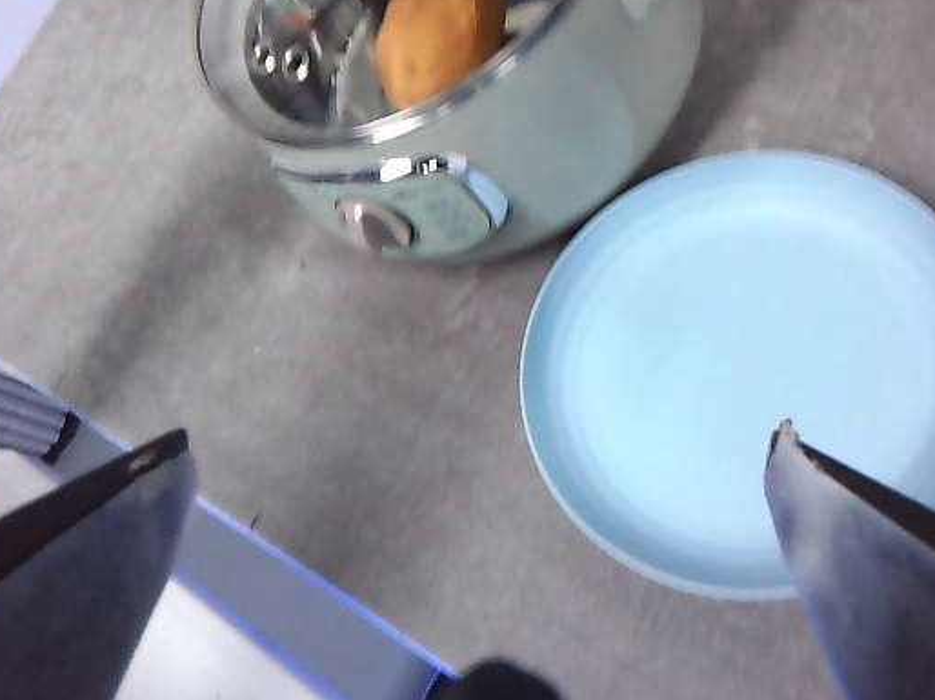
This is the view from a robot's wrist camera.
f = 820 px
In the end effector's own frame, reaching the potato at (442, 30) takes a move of 0.020 m left, 0.047 m up and 0.316 m forward.
